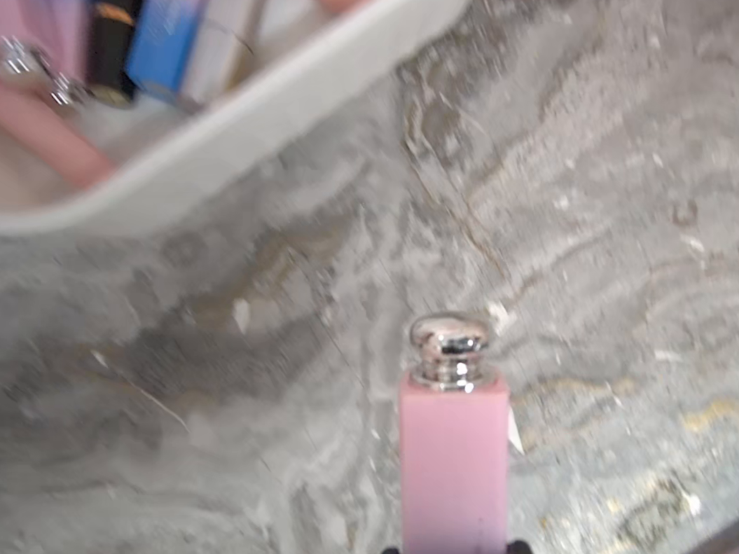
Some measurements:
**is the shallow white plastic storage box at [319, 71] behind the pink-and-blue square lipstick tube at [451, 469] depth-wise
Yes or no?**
Yes

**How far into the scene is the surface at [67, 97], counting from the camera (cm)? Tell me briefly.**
21.9 centimeters or so.

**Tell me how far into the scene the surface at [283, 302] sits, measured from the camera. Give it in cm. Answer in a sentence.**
The surface at [283, 302] sits about 21.8 centimeters away.

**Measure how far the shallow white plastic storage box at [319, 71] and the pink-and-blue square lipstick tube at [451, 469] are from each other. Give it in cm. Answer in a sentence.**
It comes to 13.5 centimeters.

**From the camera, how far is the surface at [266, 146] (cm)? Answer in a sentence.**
That's 20.9 centimeters.

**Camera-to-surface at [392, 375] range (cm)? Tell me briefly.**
Approximately 21.0 centimeters.

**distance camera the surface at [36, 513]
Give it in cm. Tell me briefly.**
21.7 centimeters.

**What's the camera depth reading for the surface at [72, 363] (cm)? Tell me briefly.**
About 22.3 centimeters.

